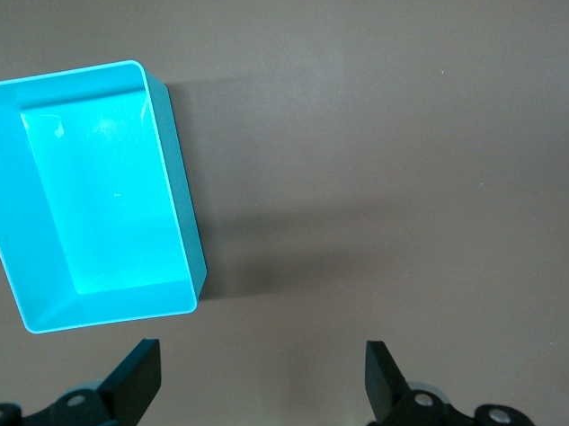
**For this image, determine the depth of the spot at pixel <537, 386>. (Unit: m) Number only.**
0.599

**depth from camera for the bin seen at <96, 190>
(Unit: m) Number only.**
0.530

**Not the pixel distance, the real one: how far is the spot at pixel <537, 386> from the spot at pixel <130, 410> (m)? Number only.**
0.727

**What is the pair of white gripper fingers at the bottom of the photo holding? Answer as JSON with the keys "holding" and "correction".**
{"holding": null, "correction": "The gripper fingers are black, not white, and nothing is held between them."}

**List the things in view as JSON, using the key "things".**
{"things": ["bright blue open container", "two black gripper fingers", "plain grey-brown surface"]}

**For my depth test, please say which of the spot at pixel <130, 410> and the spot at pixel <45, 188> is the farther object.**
spot at pixel <45, 188>

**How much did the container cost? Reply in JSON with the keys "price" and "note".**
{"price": null, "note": "The photo doesn't show what the container cost, so I can't tell."}

